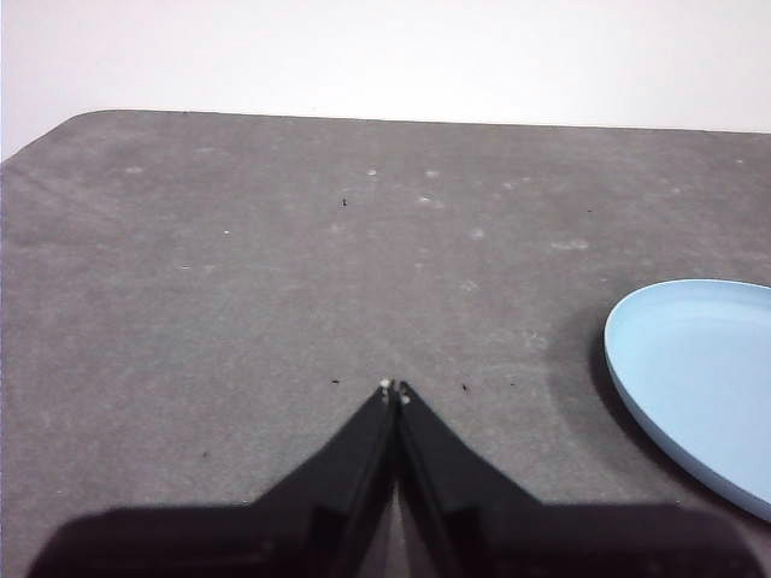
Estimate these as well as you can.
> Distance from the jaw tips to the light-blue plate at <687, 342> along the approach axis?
About 0.202 metres
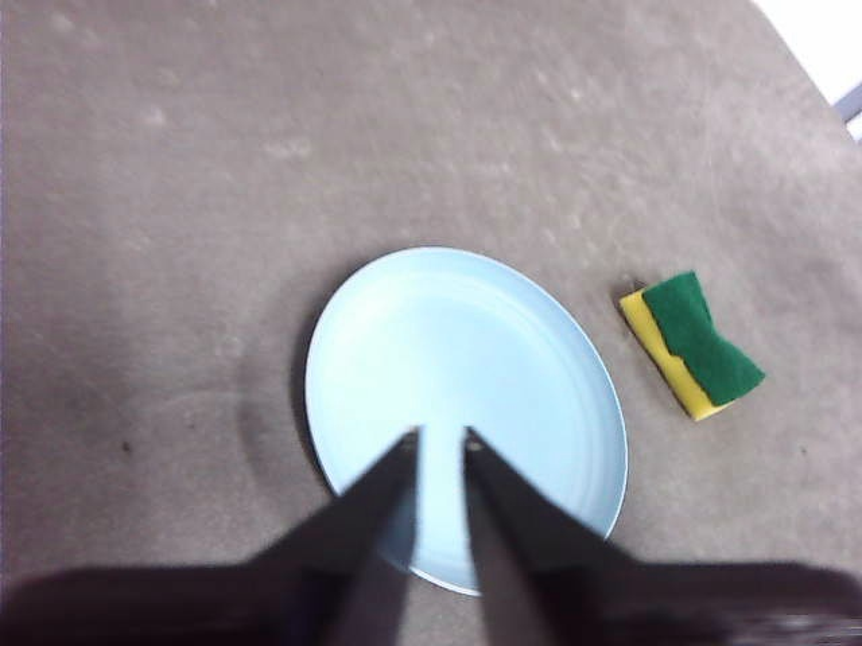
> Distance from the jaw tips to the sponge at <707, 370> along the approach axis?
About 0.278 metres
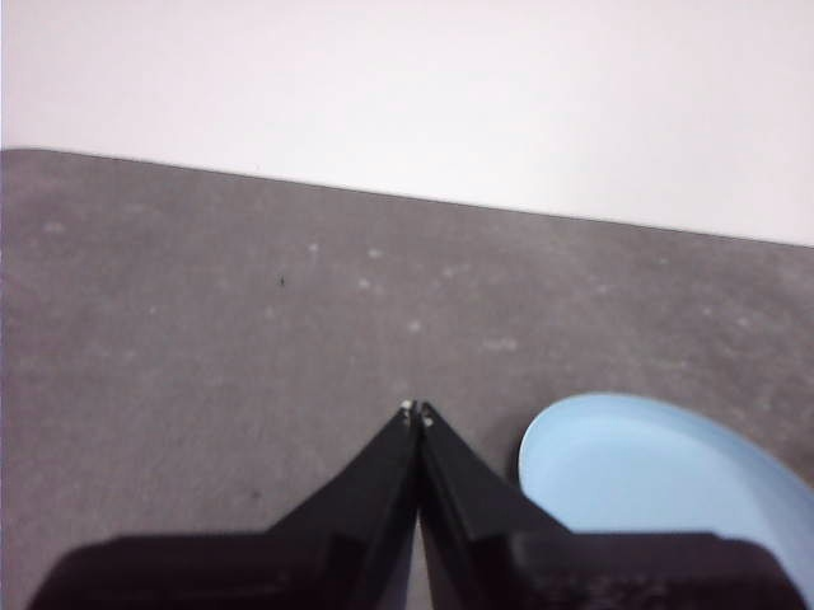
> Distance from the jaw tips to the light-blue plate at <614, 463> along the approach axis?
About 0.222 metres
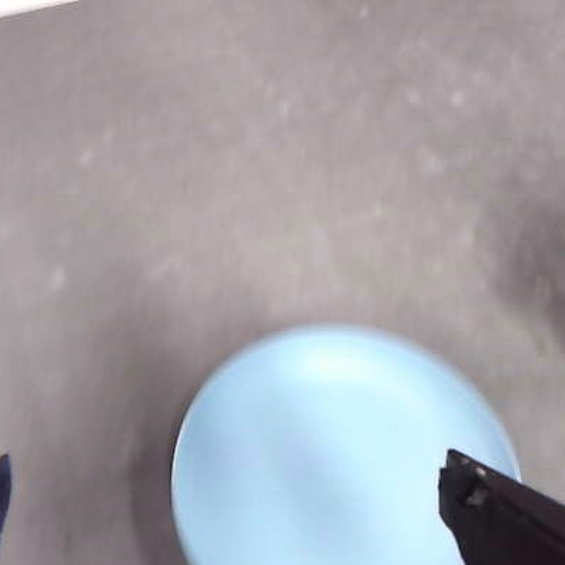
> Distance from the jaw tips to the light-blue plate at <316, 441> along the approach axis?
About 0.248 metres
